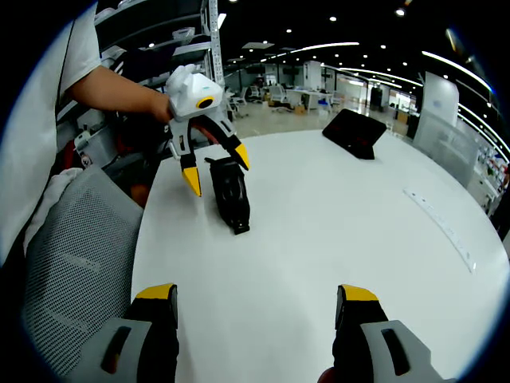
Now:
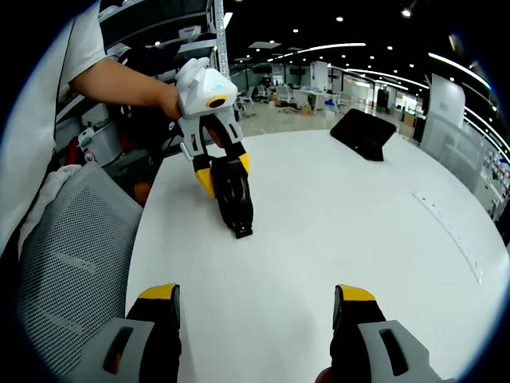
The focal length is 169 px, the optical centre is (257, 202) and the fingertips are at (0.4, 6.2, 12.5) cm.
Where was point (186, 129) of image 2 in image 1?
[175, 131]
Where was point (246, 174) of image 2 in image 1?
[243, 174]
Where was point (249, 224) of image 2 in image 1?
[246, 221]
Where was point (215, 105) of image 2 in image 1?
[204, 106]
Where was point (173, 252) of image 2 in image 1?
[172, 251]
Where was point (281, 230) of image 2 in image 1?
[277, 228]
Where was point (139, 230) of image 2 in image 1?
[141, 231]
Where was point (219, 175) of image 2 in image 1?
[218, 175]
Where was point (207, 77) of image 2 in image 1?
[195, 81]
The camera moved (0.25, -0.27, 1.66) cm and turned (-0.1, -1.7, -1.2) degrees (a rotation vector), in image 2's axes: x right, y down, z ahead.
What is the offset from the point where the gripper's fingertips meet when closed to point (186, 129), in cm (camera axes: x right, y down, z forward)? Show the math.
Match in image 1: (175, 131)
Lens distortion: too large to triangulate
Estimated depth ~ 21.6 cm
Right of the camera ~ -10.5 cm
Down from the camera ~ -10.8 cm
From the fingertips = (right, down, depth) - fingertips = (-10.5, -10.8, 21.6) - (0.4, 6.2, 12.5) = (-10.9, -17.0, 9.1) cm
Is that point where the fingertips would close? no
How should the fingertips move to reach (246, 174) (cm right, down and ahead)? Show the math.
Match in image 1: (243, 174)
Lens distortion: small
Corrected for the turn = (243, 174) rotated by (0.1, 1.7, 1.2) degrees = (249, 174)
Disparity in x = 249 - 246 = 3 px, too small to triangulate
Estimated depth ~ 24.2 cm
Right of the camera = (x - centre x) * depth / focal length = (246 - 257) * 24.2 / 169 = -1.6 cm
Down from the camera = (y - centre y) * depth / focal length = (174 - 202) * 24.2 / 169 = -4.0 cm
From the fingertips = (right, down, depth) - fingertips = (-1.6, -4.0, 24.2) - (0.4, 6.2, 12.5) = (-2.0, -10.2, 11.7) cm
Is that point where the fingertips would close? no
